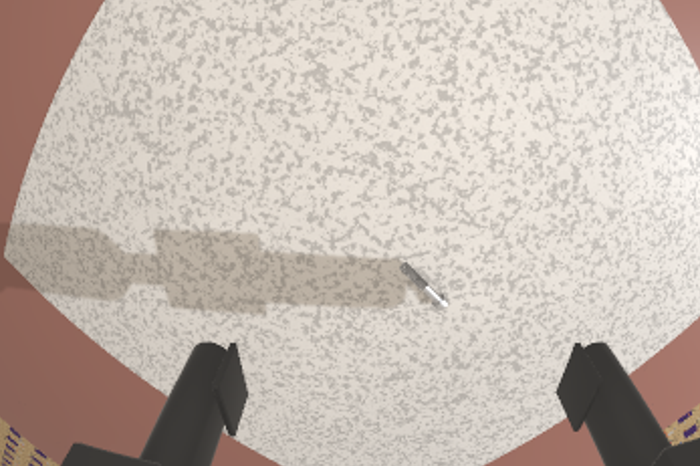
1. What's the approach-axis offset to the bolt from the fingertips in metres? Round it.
0.05 m
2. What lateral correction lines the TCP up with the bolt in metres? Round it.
right: 0.01 m
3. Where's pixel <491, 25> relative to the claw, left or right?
right
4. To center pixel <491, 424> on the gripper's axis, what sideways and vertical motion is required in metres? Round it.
right: 0.05 m, then down: 0.09 m
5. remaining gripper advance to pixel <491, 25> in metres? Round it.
0.05 m
